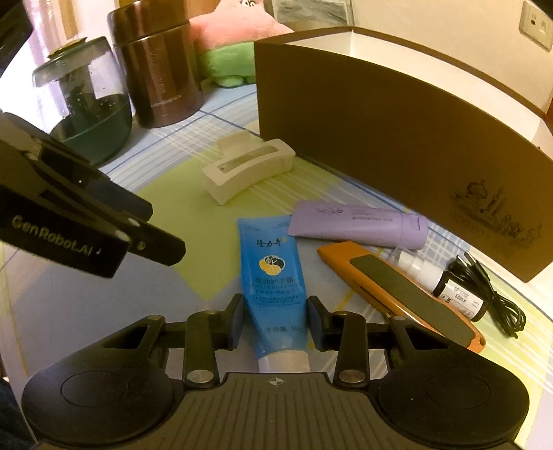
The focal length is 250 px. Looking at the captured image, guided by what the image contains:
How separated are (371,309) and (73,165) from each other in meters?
0.224

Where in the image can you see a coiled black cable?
(494, 294)

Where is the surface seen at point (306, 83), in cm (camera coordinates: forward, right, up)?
(19.6, 2.7, 13.5)

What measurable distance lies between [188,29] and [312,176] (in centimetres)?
26.3

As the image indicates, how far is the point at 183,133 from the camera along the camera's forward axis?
0.308 metres

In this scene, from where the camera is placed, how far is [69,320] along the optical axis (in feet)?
0.508

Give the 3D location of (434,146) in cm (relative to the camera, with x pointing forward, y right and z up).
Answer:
(16.2, 12.3, 7.1)

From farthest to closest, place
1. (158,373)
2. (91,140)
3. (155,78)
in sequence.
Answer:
1. (155,78)
2. (91,140)
3. (158,373)

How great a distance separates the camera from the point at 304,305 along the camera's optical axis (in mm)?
139

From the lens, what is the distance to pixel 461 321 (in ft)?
0.461

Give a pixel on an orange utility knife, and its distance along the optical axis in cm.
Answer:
[401,294], 15.6 cm

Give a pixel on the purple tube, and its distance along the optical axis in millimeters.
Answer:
(359, 225), 190 millimeters

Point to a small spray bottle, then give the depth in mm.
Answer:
(446, 284), 155 mm

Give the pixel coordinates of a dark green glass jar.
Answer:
(83, 104)

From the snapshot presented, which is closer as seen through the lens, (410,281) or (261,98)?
(410,281)

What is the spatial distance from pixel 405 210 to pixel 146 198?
25.3 cm

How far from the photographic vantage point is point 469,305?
5.66 inches

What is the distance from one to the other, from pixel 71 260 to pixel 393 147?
8.78 inches

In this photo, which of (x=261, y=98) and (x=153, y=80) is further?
(x=153, y=80)

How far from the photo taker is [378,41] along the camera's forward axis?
11.63 inches

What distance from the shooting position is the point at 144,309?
6.60 inches

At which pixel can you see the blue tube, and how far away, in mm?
(273,280), 149 mm

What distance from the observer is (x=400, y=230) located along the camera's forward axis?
0.600 ft
